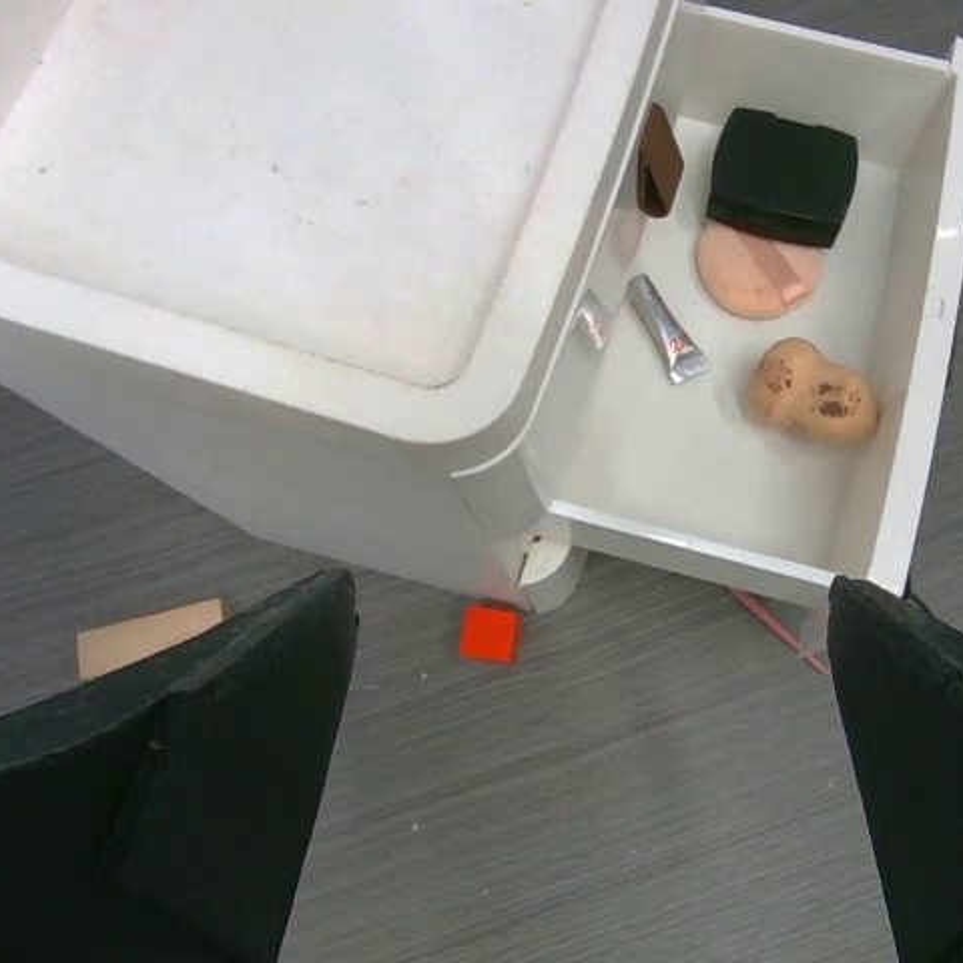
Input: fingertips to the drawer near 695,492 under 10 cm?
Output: No
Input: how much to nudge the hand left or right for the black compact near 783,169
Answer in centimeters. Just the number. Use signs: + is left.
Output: -8.5
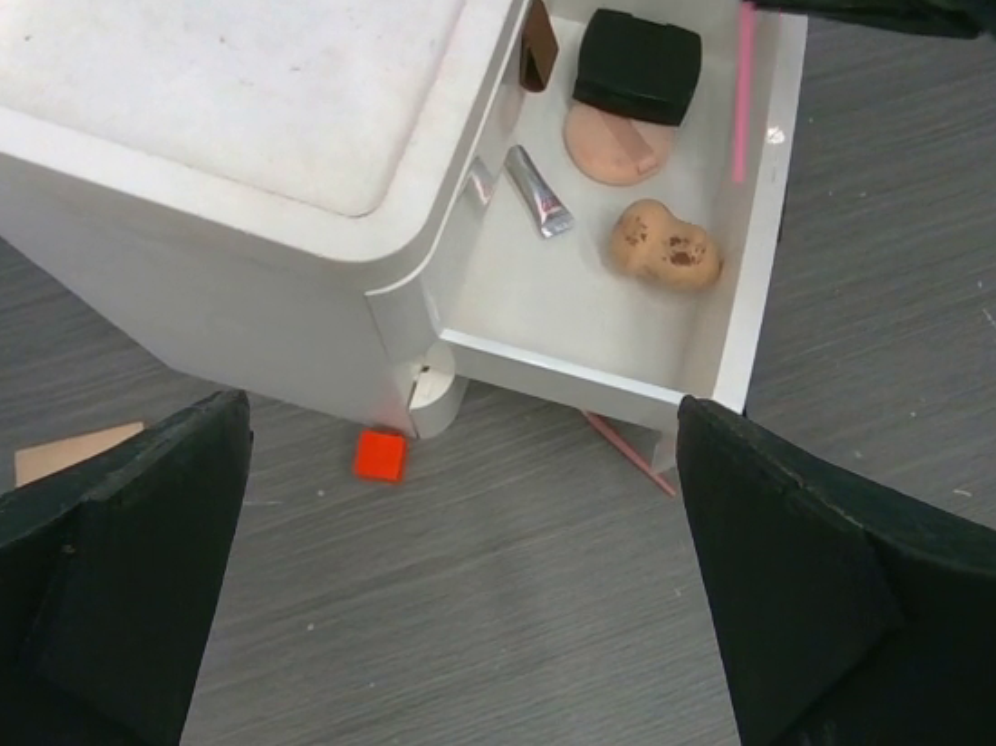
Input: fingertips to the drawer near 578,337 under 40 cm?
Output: Yes
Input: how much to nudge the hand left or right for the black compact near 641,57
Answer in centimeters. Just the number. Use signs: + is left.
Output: -9.4
